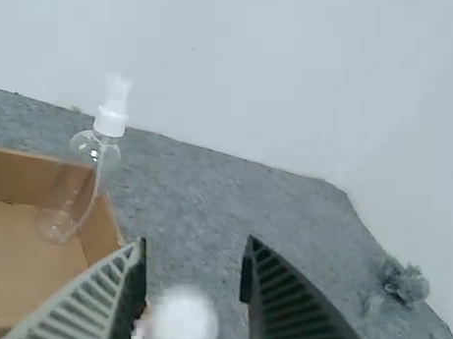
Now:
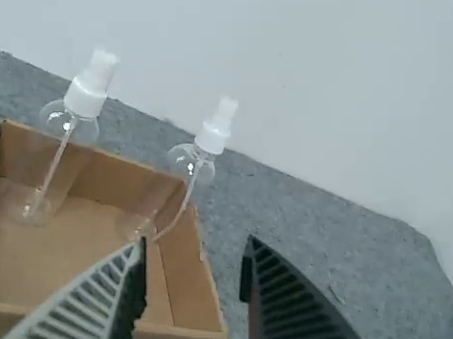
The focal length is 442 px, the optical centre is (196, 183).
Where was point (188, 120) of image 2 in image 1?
[99, 106]
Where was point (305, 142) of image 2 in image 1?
[220, 116]
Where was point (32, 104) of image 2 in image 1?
out of view
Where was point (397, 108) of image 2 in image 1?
[301, 73]
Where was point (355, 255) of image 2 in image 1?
[278, 218]
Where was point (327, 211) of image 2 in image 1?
[249, 180]
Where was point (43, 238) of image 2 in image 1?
out of view
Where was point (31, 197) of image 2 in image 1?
out of view
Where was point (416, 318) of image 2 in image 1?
[339, 268]
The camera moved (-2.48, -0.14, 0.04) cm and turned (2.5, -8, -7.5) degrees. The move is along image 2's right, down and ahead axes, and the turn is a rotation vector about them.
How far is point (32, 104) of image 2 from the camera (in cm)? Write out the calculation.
Match in image 1: out of view, so can't triangulate
Estimated depth ~ 51.5 cm
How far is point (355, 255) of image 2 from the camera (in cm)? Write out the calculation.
Match in image 1: (278, 218)
Lens distortion: small
Corrected for the turn = (278, 218) rotated by (-2.5, 8, 7.5) degrees = (338, 254)
Disparity in x = 338 - 355 = -17 px
Pixels from centre = 338 - 196 = 142 px
Depth = (focal length * move right - pixels from centre * move ahead) / disparity = (442 * (-2.48) - 142 * 0.04) / (-17) = (-1096.16 - 5.68) / (-17) = -1101.84 / (-17) = 64.8 cm
